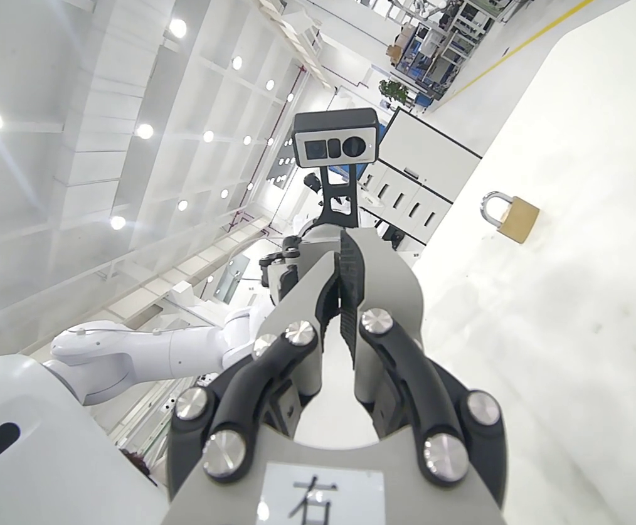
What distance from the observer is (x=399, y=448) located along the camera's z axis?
0.207 feet

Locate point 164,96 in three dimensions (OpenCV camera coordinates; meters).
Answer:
(-2.373, -2.581, 4.456)

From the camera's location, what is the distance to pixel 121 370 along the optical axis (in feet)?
1.747

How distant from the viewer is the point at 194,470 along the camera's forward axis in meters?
0.062

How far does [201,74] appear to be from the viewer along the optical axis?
482.4 centimetres

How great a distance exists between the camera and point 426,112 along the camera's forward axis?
6.060 metres

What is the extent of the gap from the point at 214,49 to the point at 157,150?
78.14 inches

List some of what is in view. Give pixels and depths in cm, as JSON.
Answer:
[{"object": "white table", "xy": [610, 286], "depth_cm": 19.0}]

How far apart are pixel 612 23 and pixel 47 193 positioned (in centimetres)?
541.5

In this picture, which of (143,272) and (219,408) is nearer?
(219,408)

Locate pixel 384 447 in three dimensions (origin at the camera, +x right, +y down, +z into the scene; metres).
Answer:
(0.014, 0.039, 0.063)

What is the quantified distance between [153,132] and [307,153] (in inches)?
210.70

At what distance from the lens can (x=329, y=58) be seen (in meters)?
6.273

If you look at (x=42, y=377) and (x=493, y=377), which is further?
(x=42, y=377)

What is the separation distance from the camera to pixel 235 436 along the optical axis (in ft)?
0.215

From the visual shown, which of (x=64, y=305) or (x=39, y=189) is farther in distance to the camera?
(x=64, y=305)

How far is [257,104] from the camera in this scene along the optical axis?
634.6 cm

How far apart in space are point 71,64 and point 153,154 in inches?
63.57
